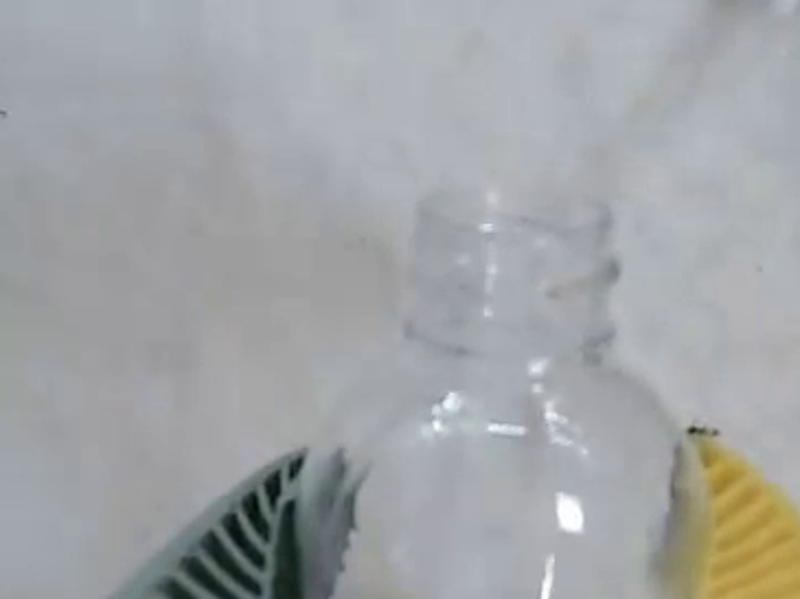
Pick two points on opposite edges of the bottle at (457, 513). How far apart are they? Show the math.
True span ≈ 4.5 cm
Edges: (301, 511), (686, 516)
Apparent span = √((686 − 301)² + (516 − 511)²) = 385 px
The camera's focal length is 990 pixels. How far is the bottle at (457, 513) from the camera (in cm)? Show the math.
Depth = focal length × true span / apparent span = 990 × 4.5 / 385 = 11.6 cm
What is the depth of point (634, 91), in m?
0.191
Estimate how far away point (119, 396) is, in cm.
19.7
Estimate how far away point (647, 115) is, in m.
0.190
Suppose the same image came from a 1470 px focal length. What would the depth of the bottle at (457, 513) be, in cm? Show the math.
Depth = focal length × true span / apparent span = 1470 × 4.5 / 385 = 17.2 cm
